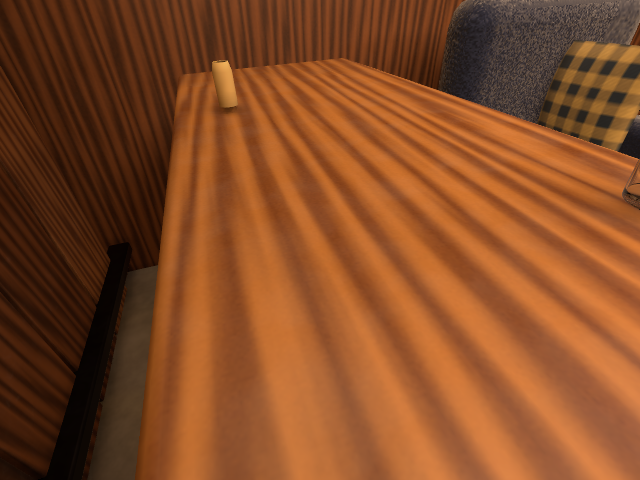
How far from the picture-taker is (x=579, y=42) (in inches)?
50.18

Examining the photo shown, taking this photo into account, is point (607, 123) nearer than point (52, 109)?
Yes

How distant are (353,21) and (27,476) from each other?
1.928 meters

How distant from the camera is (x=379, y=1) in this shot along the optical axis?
146.8 cm

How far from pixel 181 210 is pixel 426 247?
246 mm

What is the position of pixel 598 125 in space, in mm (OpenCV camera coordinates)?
(1062, -437, 1237)

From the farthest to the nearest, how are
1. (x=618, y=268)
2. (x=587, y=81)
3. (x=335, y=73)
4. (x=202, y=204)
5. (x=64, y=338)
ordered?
(x=587, y=81) → (x=64, y=338) → (x=335, y=73) → (x=202, y=204) → (x=618, y=268)

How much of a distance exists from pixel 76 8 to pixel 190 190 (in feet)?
4.373

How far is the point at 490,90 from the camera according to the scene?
1.297 metres

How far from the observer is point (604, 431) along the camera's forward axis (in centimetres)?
15.5

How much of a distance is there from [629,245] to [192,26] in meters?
1.555

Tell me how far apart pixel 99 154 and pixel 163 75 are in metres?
0.461

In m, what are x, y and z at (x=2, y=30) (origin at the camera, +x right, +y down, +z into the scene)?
(-1.120, -0.739, 1.144)

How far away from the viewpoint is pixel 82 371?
110.2cm

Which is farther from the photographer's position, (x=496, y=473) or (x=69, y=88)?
(x=69, y=88)

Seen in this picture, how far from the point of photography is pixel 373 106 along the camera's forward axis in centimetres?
61.9

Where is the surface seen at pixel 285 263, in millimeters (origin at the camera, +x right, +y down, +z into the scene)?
(-28, 19, 264)

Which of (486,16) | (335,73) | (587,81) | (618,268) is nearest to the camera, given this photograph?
(618,268)

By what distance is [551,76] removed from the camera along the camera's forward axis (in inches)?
53.23

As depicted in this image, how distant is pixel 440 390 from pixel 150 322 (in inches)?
64.40

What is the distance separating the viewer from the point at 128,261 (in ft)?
5.350

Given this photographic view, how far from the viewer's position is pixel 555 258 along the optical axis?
0.254m

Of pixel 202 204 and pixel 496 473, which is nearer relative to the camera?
pixel 496 473
